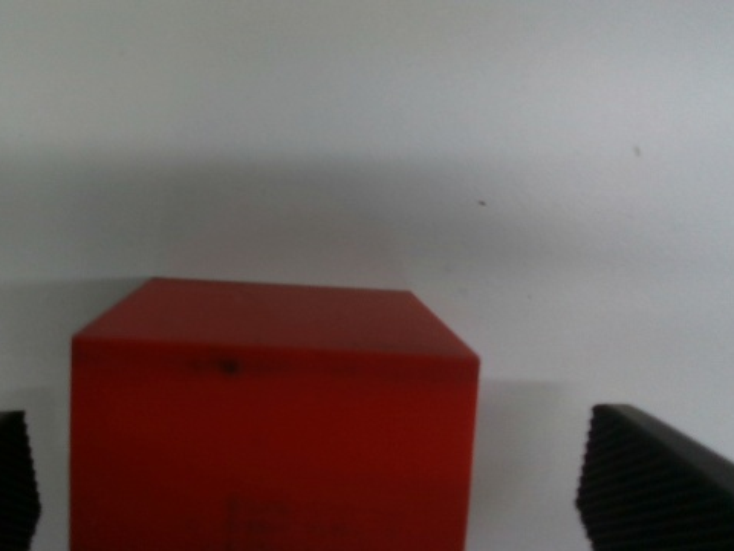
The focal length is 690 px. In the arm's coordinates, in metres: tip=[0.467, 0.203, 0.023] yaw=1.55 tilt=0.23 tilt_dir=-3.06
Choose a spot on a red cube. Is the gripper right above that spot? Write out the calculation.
Red cube: at (271, 409)
Where the gripper would land: (321, 458)
Error right in the image ≈ -0.008 m
Error up in the image ≈ 0.017 m
Image right, in the arm's axes = (cos(yaw), sin(yaw)) = (cos(1.55), sin(1.55)) = (0.021, 1.000)
Image up, in the arm's axes = (-sin(yaw), cos(yaw)) = (-1.000, 0.021)
Move = error right * image right + error up * image up = -0.008 * (0.021, 1.000) + 0.017 * (-1.000, 0.021) = (-0.017, -0.008) m
New position = tip + move = (0.467, 0.203) + (-0.017, -0.008) = (0.450, 0.195) m
Length of the move = sqrt((-0.017)^2 + (-0.008)^2) = 0.019 m
Lined up (within 0.02 m)? 0.019 < 0.02, so yes
